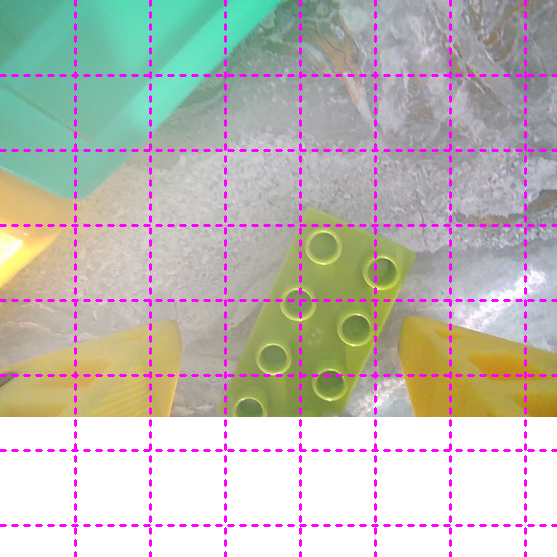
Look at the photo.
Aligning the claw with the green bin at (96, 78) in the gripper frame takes 4.0 centimeters left and 6.6 centimeters up.
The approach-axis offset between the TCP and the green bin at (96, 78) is 0.6 centimeters.
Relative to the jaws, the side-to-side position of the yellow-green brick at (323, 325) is 1.0 centimeters right.
